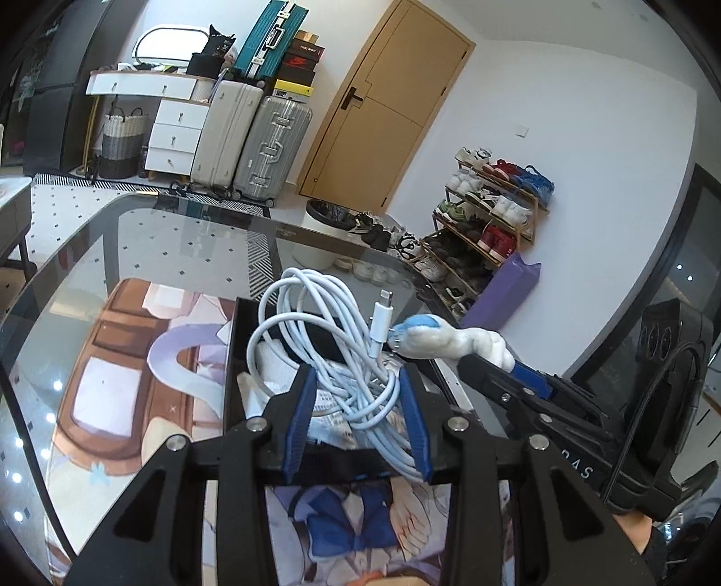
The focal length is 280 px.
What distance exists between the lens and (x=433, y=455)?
68mm

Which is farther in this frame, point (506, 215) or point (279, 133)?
point (279, 133)

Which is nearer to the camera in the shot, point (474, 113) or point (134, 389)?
point (134, 389)

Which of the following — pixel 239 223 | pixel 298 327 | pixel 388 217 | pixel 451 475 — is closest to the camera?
pixel 451 475

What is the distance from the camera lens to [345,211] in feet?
4.396

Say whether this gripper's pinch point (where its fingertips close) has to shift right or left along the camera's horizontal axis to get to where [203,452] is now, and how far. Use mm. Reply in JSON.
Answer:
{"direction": "left", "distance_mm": 47}

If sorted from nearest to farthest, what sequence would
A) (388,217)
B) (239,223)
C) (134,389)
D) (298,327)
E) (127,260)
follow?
(298,327) → (134,389) → (127,260) → (239,223) → (388,217)

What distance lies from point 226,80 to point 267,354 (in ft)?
5.740

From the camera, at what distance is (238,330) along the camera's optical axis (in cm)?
19.1

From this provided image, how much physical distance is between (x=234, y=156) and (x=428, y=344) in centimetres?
178.6

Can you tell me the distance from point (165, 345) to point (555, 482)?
0.272m

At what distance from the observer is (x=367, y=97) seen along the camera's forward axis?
5.968 ft

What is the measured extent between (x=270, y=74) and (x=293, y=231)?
1.474m

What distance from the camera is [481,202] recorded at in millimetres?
1402

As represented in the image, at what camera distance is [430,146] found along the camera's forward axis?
7.085 feet

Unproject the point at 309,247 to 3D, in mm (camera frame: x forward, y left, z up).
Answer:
(506, 91, 97)

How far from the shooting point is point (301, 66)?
128.1 centimetres

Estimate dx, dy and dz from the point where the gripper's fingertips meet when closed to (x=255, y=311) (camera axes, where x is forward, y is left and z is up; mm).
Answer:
(63, 76, 26)

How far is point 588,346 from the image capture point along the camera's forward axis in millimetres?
1062

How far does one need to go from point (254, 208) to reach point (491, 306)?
1.520 metres

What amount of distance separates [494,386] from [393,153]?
8.325ft

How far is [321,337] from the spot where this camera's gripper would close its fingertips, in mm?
64

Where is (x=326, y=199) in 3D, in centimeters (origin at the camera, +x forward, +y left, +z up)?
(235.7, 29.2, 90.1)

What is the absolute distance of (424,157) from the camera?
2.228m

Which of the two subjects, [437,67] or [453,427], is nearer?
[453,427]

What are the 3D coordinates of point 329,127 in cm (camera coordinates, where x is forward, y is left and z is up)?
(192.3, 23.5, 139.0)

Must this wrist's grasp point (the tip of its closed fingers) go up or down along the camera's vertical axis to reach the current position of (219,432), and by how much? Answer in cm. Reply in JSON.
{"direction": "down", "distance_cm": 6.4}
